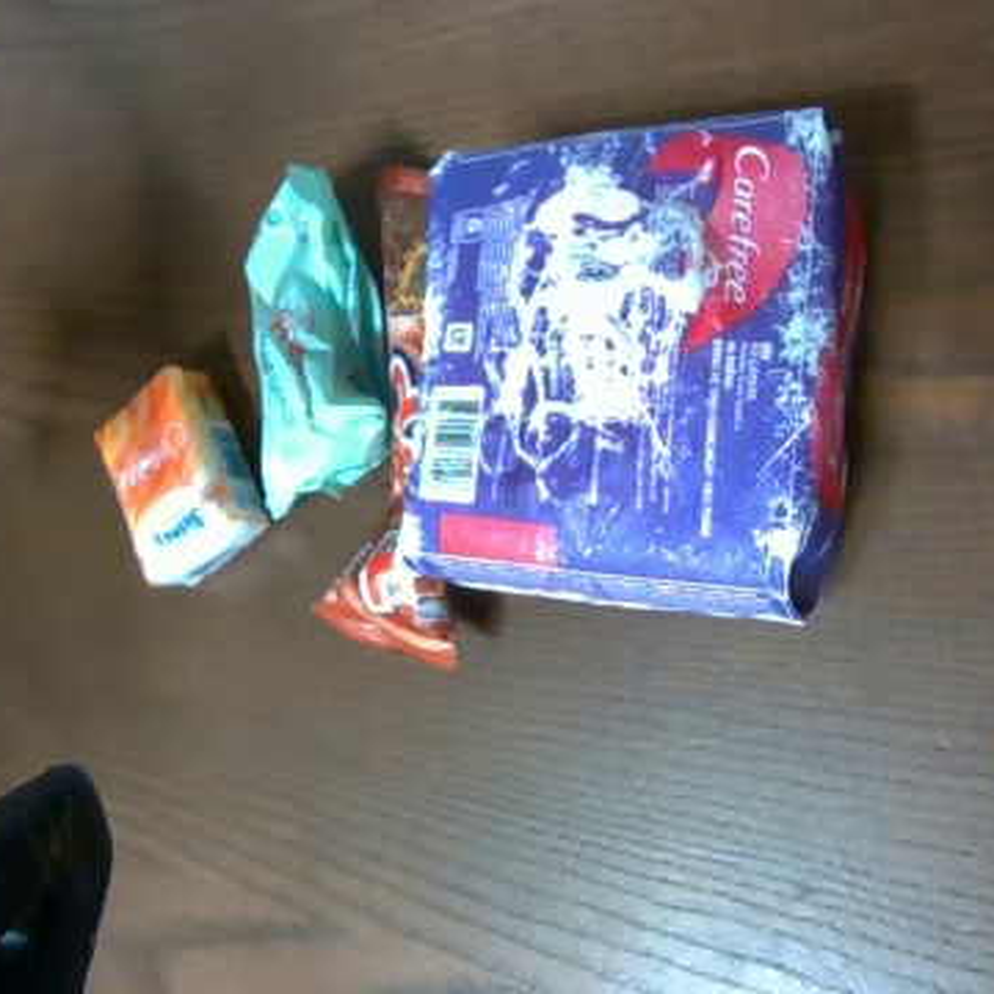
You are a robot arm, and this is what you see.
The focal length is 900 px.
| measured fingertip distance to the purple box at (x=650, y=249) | 16.3 cm |
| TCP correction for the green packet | 7.5 cm to the left and 0.1 cm up |
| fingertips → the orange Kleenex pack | 28.5 cm |
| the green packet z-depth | 31.4 cm |
